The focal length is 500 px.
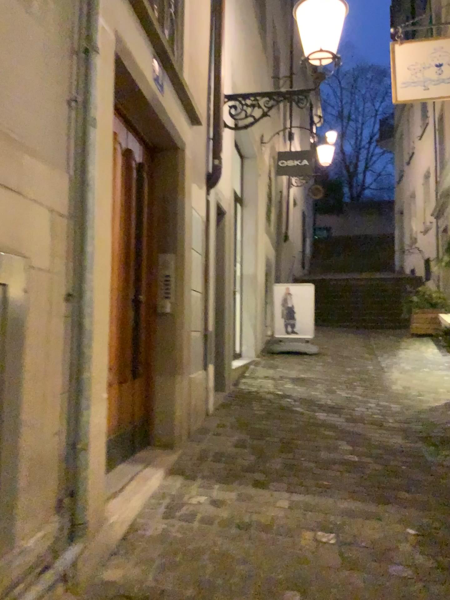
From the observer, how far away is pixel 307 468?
3.15 meters

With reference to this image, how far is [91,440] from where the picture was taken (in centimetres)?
192

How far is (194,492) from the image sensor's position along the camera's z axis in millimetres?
2746

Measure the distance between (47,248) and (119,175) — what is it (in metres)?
1.32

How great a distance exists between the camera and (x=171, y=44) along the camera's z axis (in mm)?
3473

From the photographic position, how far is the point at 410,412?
4.50 metres

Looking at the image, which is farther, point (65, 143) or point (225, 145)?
point (225, 145)

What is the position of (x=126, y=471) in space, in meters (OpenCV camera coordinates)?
(-0.54, 0.99, 2.78)

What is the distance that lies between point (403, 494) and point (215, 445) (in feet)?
4.22

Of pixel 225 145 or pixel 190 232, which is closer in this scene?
pixel 190 232

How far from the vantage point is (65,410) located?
1803 mm

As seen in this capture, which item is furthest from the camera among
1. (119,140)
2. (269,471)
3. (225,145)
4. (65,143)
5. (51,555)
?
(225,145)

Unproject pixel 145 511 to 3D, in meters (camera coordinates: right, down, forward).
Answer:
(-0.40, 1.09, 2.51)

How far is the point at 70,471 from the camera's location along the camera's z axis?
1.81 meters

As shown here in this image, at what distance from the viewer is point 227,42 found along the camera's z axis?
181 inches

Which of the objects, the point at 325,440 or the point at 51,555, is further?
the point at 325,440

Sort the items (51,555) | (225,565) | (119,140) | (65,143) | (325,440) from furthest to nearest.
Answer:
(325,440)
(119,140)
(225,565)
(65,143)
(51,555)

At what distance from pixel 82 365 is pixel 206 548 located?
1.02m

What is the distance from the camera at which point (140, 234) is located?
334 cm

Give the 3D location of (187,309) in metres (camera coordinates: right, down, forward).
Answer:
(-0.27, 0.12, 3.72)

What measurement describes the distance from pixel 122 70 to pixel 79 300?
1.38 m

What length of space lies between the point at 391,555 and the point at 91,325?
5.39 feet

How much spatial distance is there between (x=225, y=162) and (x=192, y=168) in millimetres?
1075
